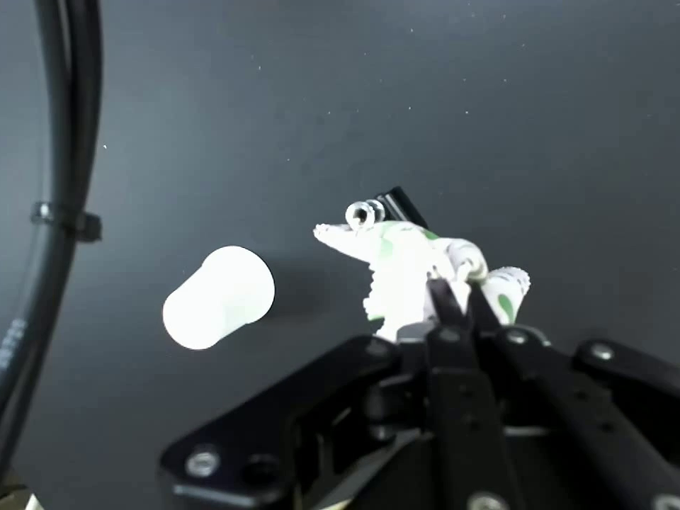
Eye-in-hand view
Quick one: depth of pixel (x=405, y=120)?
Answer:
20.4 in, roughly.
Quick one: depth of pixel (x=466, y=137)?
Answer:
20.2 in, roughly.
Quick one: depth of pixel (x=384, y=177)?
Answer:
21.1 in, roughly.
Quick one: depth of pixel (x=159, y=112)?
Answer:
22.4 in, roughly.
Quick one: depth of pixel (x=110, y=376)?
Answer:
26.1 in, roughly.
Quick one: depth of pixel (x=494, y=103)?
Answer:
19.7 in, roughly.
